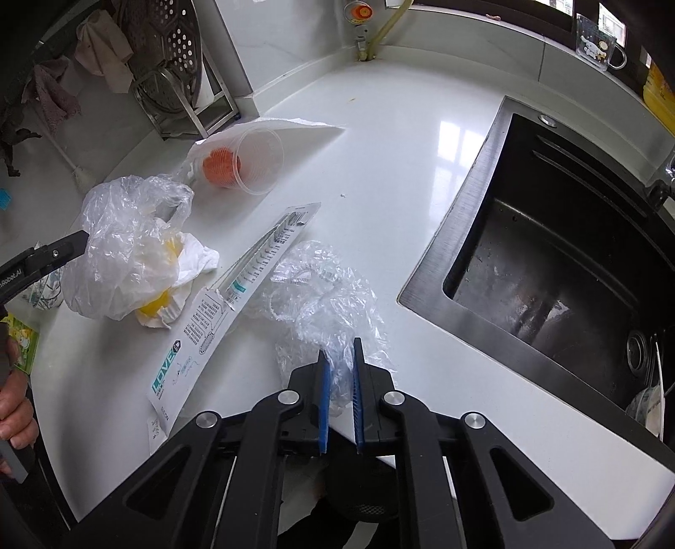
the spot at pixel (526, 275) depth estimate (inches):
14.4
estimated depth of the spot at pixel (482, 361) (inches):
5.9
the spot at pixel (217, 198)-to-spot at pixel (509, 161) depth gap (inches):
3.1
